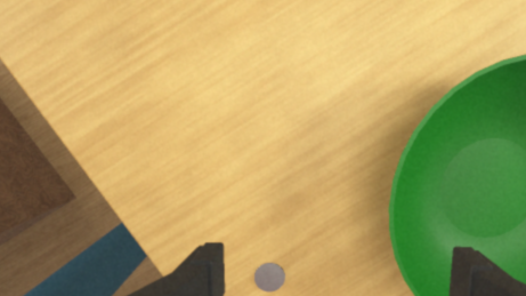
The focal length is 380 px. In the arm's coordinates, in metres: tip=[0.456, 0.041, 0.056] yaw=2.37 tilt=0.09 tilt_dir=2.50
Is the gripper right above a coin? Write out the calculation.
Coin: pixel (269, 277)
Where the gripper would land: (310, 190)
Offset right in the image ≈ -0.031 m
Offset up in the image ≈ -0.068 m
Image right, in the arm's axes = (cos(yaw), sin(yaw)) = (cos(2.37), sin(2.37)) = (-0.717, 0.697)
Image up, in the arm's axes = (-sin(yaw), cos(yaw)) = (-0.697, -0.717)
Move = offset right · image right + offset up · image up = -0.031 · (-0.717, 0.697) + (-0.068) · (-0.697, -0.717) = (0.070, 0.027) m
Target = tip + move = (0.456, 0.041) + (0.070, 0.027) = (0.526, 0.068) m
Distance to move = √(0.070² + 0.027²) = 0.075 m
Lined up (within 0.02 m)? 0.075 ≥ 0.02, so no
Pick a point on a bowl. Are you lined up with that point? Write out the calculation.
Bowl: pixel (519, 184)
Where the gripper would land: (310, 190)
Offset right in the image ≈ 0.163 m
Offset up in the image ≈ 0.005 m
Image right, in the arm's axes = (cos(yaw), sin(yaw)) = (cos(2.37), sin(2.37)) = (-0.717, 0.697)
Image up, in the arm's axes = (-sin(yaw), cos(yaw)) = (-0.697, -0.717)
Move = offset right · image right + offset up · image up = 0.163 · (-0.717, 0.697) + 0.005 · (-0.697, -0.717) = (-0.120, 0.110) m
Target = tip + move = (0.456, 0.041) + (-0.120, 0.110) = (0.336, 0.151) m
Distance to move = √((-0.120)² + 0.110²) = 0.163 m
Lined up (within 0.02 m)? 0.163 ≥ 0.02, so no
